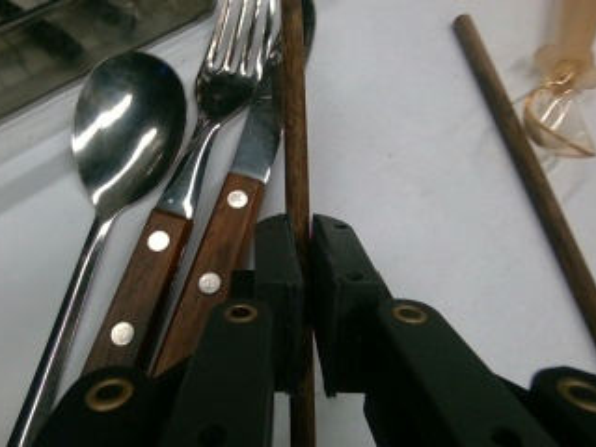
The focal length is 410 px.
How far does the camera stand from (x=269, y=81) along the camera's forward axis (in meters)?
0.15

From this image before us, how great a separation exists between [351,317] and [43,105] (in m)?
0.13

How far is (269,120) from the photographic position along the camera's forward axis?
0.14 meters

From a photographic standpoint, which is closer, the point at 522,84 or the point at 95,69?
the point at 95,69

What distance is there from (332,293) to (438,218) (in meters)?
0.07

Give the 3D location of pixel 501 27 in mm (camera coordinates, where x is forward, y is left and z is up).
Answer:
(183, -89, 86)

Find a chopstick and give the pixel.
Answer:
[295,140]

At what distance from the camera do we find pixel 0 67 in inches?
4.66

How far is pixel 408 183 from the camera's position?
0.14 metres

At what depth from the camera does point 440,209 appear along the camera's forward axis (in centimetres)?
14.1

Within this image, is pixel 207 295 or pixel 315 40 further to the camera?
pixel 315 40

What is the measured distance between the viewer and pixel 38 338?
10.6cm

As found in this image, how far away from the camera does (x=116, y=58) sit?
125 millimetres

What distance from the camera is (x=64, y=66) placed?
0.440 ft

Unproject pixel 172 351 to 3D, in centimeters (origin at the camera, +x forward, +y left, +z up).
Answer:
(10.2, 3.3, -3.3)

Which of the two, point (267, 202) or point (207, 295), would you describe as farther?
point (267, 202)

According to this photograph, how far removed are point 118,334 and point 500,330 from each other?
110mm
